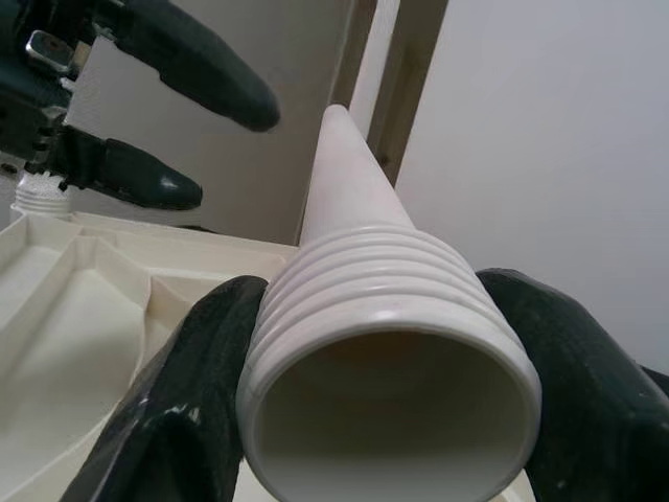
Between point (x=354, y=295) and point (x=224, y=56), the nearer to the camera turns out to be point (x=354, y=295).
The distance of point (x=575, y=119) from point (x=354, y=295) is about 47cm.
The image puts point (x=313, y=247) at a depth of 8cm.
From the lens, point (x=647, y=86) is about 41cm away.
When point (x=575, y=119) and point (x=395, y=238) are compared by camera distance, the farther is point (x=575, y=119).
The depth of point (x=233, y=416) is 6cm.
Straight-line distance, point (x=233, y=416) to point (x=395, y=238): 4cm.
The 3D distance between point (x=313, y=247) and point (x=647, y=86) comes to 48cm.
